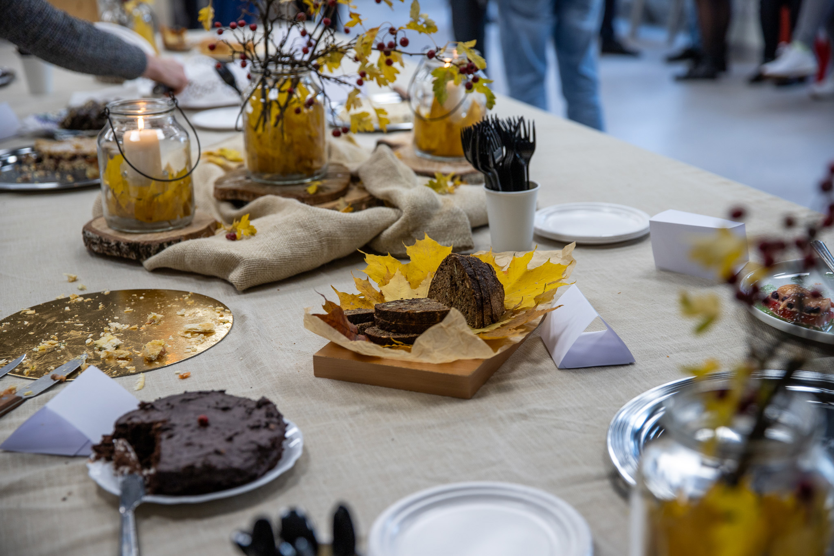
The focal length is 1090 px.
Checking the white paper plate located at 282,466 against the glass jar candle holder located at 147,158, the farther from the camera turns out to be the glass jar candle holder.
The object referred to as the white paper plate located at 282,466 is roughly 0.20 meters long.
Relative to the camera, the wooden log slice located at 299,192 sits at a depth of 1.75 meters.
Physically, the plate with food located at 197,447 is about 0.21 meters in length.
